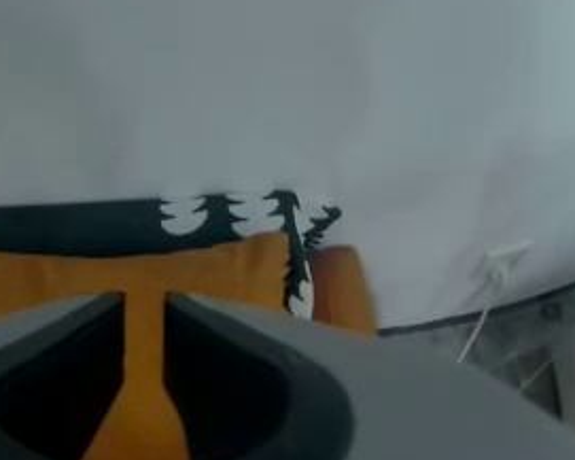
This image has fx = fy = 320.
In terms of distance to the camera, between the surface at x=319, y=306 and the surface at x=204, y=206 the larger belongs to the surface at x=319, y=306.
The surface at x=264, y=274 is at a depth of two hundred sixty-two millimetres.
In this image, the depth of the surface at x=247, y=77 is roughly two hundred thirteen millimetres.
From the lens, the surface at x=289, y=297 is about three hundred seventeen millimetres away.
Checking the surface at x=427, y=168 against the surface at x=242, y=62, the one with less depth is the surface at x=242, y=62.
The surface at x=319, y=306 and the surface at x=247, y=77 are two hundred fifty-five millimetres apart.
